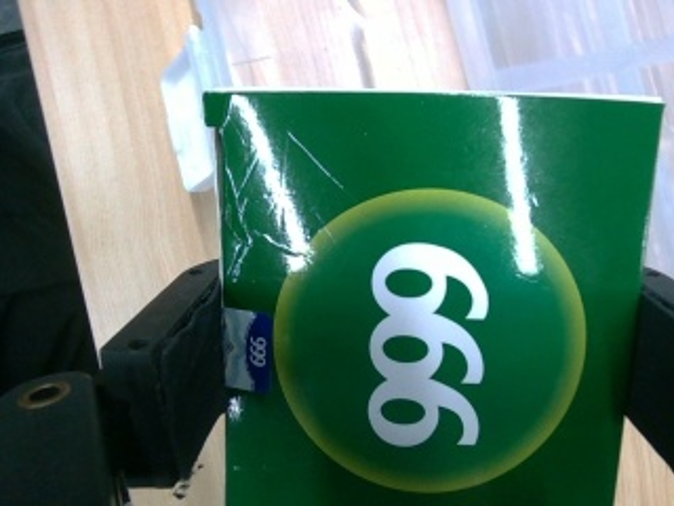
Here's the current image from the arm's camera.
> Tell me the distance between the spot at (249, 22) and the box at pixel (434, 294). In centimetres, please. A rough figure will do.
I'd say 30 cm.
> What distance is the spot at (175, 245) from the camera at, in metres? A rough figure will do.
The camera is 0.31 m from the spot at (175, 245).
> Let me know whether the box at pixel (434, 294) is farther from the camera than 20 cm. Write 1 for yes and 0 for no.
0
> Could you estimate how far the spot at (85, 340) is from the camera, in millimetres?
The spot at (85, 340) sits about 374 mm away.
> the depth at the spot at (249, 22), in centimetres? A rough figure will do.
It's roughly 32 cm from the lens.
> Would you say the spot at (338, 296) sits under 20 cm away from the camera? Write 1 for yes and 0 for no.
1
